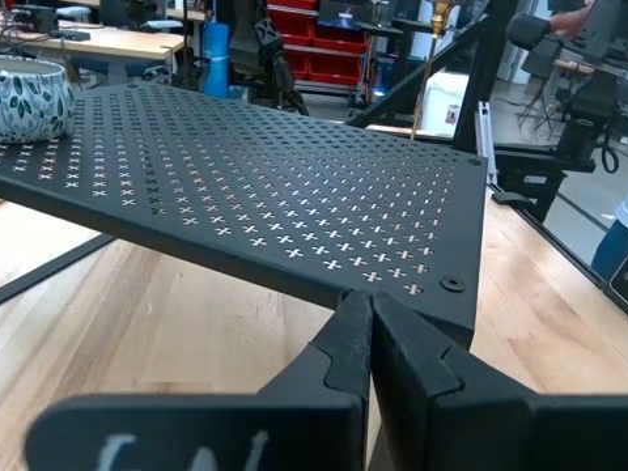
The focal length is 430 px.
Shift the hand to face the blue-and-white patterned bowl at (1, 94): how much over and up or down?
=> Relative to where the gripper currently aims, the blue-and-white patterned bowl lies 17.5 cm left and 5.2 cm up.
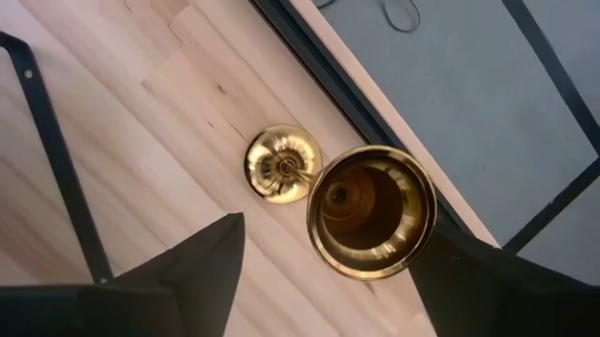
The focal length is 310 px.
Shift the hand to face the black frame rail at (349, 97): how much over and up or down?
=> Relative to where the gripper currently aims, the black frame rail at (349, 97) lies 3.2 cm right and 2.4 cm up.
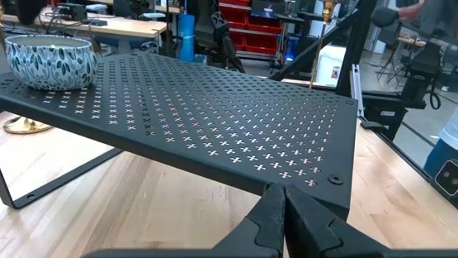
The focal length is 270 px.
Shift the hand to face the small patterned bowl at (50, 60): how much over and up or down?
=> Relative to where the gripper currently aims, the small patterned bowl lies 17.5 cm left and 5.1 cm up.
